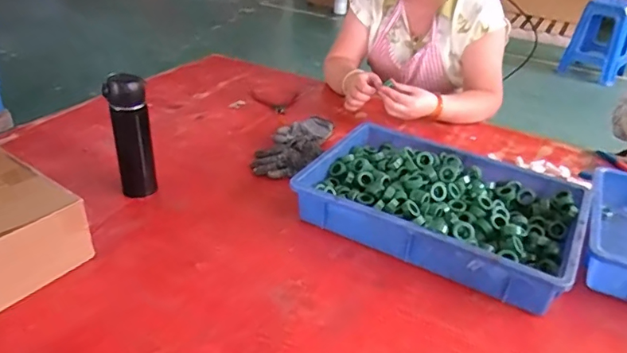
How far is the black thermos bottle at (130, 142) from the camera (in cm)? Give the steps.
Edge pixels: (121, 72), (137, 197)
True span ≈ 21.7 cm
Span in pixels = √((137 − 121)² + (197 − 72)²) = 126 px
Focal length ≈ 500 px
Distance = focal length × true span ÷ span in pixels = 500 × 21.7 ÷ 126 = 86.1 cm
